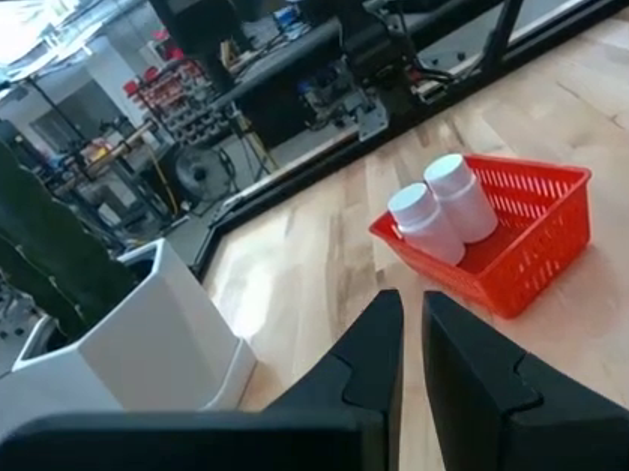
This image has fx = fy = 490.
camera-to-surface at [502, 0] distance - 38.9 inches
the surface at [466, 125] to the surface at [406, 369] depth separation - 11.5 inches
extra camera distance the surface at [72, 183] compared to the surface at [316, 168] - 119.7 inches
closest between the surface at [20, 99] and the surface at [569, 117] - The surface at [569, 117]
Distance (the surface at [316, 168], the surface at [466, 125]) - 10.3 inches
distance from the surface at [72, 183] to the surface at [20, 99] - 29.9 inches
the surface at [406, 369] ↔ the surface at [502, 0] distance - 36.9 inches
